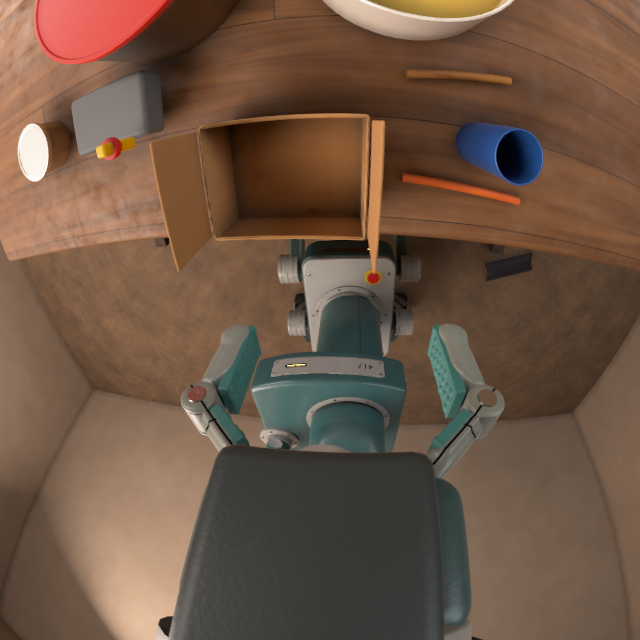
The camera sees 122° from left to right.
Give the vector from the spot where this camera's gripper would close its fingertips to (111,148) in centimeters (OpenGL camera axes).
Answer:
(-23.5, 19.3, -11.2)

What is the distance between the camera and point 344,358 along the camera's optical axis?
543mm

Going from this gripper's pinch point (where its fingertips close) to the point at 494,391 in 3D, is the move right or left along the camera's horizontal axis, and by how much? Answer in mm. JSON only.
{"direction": "right", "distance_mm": 45}

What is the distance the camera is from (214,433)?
0.264 ft

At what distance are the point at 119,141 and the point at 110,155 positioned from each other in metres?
0.018

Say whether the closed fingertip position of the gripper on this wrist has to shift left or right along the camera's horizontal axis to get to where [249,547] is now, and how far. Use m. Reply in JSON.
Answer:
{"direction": "left", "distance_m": 0.018}

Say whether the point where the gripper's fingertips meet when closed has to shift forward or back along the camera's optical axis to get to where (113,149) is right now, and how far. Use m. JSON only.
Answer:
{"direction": "forward", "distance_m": 0.115}

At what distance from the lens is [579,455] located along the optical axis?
1576 mm

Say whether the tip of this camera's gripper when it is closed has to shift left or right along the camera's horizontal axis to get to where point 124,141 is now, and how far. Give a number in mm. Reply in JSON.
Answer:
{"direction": "left", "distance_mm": 233}

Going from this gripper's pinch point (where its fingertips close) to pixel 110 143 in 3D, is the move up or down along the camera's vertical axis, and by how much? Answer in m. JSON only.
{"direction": "up", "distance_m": 0.198}

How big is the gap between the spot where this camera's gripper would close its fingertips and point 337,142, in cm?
31.6

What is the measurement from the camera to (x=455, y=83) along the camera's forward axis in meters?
0.265

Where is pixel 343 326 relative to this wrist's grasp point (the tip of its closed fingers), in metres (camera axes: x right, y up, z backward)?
(0.047, -0.008, -0.592)

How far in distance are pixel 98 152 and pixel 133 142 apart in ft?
0.181

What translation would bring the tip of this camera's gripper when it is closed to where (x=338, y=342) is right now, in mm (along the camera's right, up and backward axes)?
(32, -43, -553)

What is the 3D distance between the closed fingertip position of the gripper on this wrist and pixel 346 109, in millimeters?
329

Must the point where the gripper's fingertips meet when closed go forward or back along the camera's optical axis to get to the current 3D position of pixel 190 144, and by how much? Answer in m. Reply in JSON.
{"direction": "forward", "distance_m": 0.132}

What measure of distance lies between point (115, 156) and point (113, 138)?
21mm

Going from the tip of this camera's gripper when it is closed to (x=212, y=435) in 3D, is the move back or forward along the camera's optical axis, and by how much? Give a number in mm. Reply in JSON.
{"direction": "back", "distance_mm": 38}

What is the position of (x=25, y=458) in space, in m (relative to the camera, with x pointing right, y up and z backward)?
(-2.234, -1.051, -1.299)
